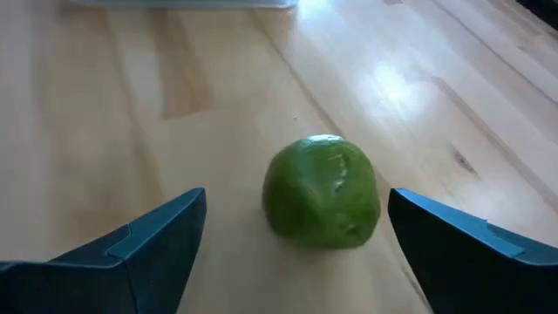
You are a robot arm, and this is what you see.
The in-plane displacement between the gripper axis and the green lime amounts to 0.4 cm to the right and 0.9 cm up.
